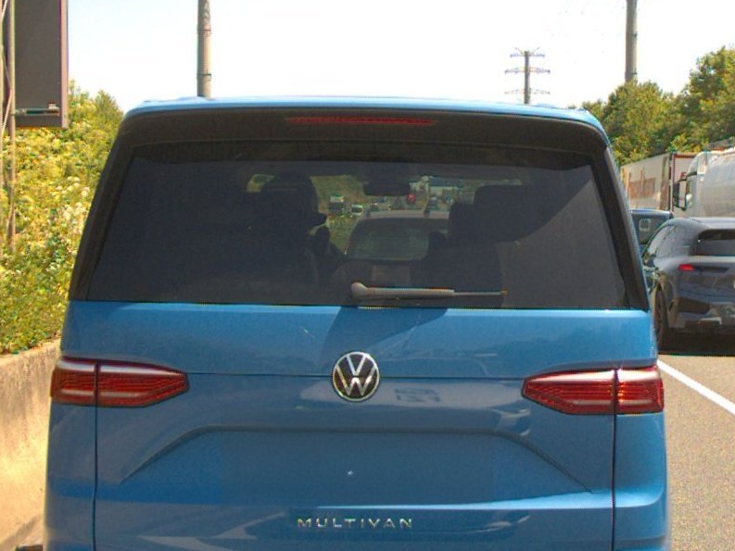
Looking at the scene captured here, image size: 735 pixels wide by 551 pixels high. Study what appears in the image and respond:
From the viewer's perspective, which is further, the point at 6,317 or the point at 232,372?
the point at 6,317

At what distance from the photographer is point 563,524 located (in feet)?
13.4

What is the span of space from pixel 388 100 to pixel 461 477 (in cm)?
129

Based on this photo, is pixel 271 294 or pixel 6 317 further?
pixel 6 317

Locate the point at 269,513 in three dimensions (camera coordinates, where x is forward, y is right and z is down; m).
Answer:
(4.09, -0.26, 0.61)

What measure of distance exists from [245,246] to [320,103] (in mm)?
540

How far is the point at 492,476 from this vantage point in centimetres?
414

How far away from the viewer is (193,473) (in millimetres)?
4168

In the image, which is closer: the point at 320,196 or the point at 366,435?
the point at 366,435

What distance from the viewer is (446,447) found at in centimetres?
412

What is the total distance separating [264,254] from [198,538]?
30.1 inches

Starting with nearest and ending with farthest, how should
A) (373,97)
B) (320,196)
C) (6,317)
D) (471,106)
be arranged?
(471,106) < (373,97) < (320,196) < (6,317)

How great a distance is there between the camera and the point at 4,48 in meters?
10.8

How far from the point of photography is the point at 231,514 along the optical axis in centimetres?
411

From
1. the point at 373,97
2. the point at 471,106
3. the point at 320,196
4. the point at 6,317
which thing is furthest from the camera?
the point at 6,317

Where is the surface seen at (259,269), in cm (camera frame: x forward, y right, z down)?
(432, -31, -2)

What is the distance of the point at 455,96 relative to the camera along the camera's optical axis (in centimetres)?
445

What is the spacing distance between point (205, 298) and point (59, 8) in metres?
7.34

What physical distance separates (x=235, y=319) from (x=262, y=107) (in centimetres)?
55

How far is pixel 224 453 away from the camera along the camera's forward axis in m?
4.11

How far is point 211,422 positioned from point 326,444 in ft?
1.06

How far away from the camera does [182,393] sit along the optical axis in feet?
13.4

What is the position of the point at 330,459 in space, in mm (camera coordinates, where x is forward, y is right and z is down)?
(4037, -98, 469)
